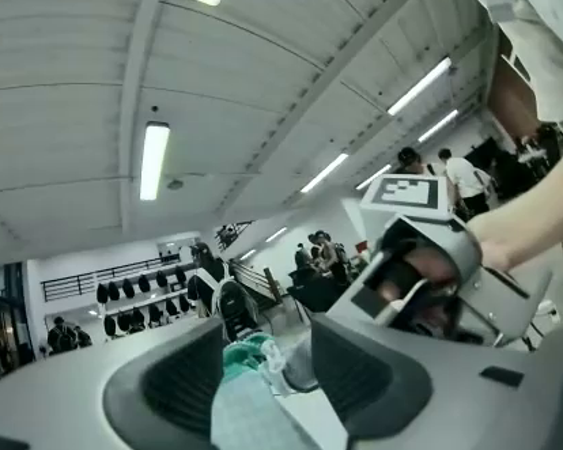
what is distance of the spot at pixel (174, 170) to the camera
~8.1 ft

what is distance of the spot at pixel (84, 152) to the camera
~4.8 ft

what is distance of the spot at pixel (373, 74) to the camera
~7.5 ft

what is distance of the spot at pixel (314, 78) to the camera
~6.7 ft

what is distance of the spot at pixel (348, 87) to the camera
~7.8 ft

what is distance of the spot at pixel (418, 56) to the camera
~7.1 ft

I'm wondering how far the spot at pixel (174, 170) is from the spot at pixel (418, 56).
~12.6 ft

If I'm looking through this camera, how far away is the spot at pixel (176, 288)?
~9.2 ft

